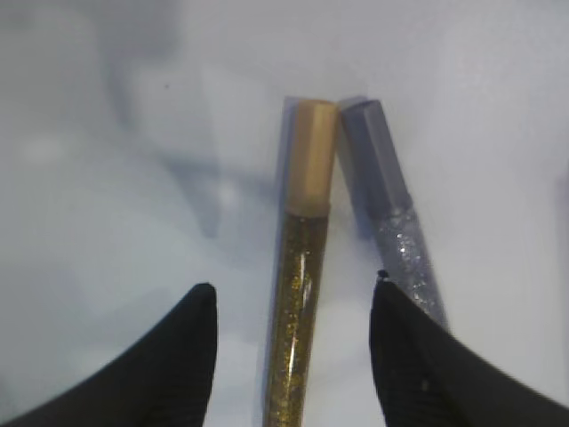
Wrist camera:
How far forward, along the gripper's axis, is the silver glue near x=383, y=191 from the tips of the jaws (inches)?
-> 0.7 inches
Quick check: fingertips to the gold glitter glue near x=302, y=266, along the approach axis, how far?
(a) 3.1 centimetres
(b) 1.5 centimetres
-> (b)
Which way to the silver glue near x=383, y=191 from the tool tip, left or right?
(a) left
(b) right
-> (b)
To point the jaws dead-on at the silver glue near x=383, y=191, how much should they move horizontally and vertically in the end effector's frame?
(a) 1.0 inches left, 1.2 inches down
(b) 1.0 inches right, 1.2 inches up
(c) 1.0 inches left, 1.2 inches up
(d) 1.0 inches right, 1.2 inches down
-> (b)
